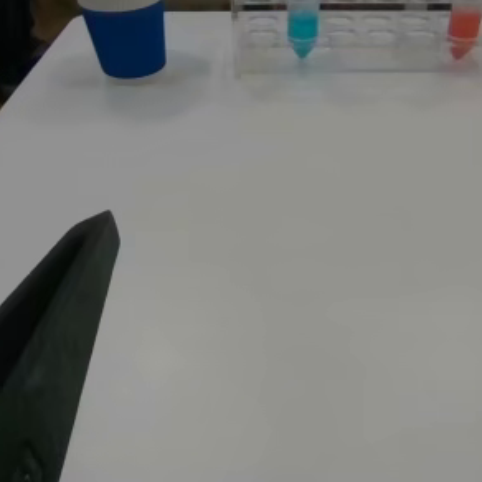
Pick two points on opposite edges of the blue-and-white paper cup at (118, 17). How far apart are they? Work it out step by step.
Physical size ~ 6.3 cm
Edges: (84, 18), (161, 17)
Size in the image = sqrt((161 - 84)**2 + (18 - 17)**2) = 77 px
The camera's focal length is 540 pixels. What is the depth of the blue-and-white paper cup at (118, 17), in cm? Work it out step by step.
Depth = focal length * physical size / size in the image = 540 * 6.3 / 77 = 44.2 cm
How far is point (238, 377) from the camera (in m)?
0.259
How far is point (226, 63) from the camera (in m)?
0.511
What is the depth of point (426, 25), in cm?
54.3
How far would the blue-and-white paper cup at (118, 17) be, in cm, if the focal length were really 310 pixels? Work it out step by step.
Depth = focal length * physical size / size in the image = 310 * 6.3 / 77 = 25.4 cm
